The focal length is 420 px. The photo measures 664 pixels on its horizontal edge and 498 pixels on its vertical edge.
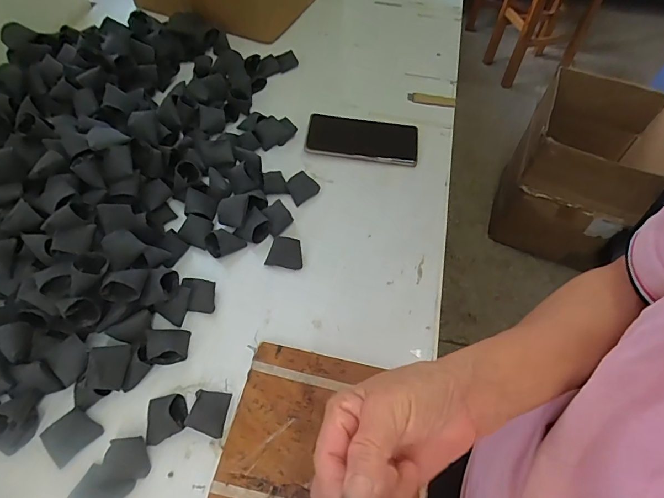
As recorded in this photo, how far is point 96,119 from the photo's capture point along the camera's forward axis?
0.55 meters

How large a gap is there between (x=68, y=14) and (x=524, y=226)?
1.29 m

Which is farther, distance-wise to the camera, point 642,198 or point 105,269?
point 642,198

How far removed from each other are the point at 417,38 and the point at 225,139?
1.718 feet

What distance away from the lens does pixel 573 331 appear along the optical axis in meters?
0.29

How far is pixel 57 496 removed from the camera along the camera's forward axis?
369 millimetres

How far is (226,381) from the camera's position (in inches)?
16.69

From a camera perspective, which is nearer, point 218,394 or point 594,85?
point 218,394

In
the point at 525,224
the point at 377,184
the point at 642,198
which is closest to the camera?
the point at 377,184

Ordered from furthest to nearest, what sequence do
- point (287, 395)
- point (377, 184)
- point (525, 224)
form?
point (525, 224) → point (377, 184) → point (287, 395)

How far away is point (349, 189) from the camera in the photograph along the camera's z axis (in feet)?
1.87

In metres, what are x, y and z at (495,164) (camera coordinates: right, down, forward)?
(0.677, -0.347, 1.728)

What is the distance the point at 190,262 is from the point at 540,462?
393 millimetres

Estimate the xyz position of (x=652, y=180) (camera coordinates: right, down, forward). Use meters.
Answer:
(0.802, -0.172, 1.043)

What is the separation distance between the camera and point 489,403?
0.27 metres

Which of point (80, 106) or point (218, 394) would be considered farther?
point (80, 106)

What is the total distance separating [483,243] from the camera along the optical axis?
4.688 feet

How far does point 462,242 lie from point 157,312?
1.15m

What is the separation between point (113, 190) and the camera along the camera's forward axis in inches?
19.20

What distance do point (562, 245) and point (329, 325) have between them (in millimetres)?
1079

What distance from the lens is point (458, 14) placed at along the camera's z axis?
80.3cm

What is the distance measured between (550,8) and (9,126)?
6.382 ft

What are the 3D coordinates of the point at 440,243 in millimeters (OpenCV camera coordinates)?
(136, -7, 529)
